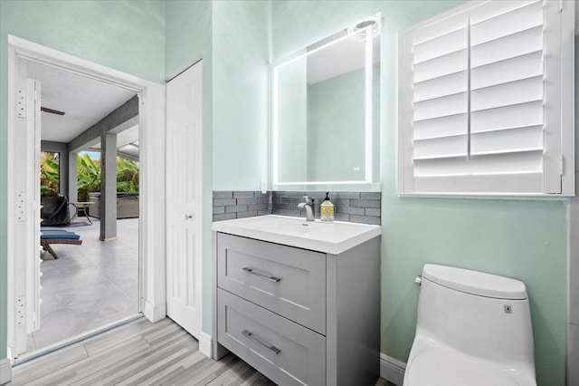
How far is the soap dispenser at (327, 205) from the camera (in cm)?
167.1
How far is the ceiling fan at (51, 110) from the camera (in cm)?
384.0
